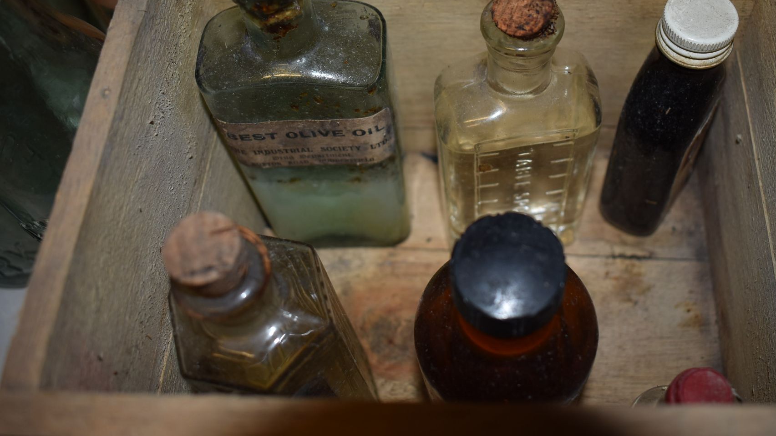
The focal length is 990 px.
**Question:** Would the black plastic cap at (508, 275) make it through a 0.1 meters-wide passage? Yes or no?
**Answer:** Yes

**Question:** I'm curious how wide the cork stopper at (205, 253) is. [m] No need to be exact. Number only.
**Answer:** 0.03

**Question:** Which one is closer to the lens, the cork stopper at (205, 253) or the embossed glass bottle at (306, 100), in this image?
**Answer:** cork stopper

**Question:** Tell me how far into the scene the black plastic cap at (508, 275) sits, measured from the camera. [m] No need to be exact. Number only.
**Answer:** 0.32

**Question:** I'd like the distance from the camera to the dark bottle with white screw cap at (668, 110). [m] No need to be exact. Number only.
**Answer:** 0.43

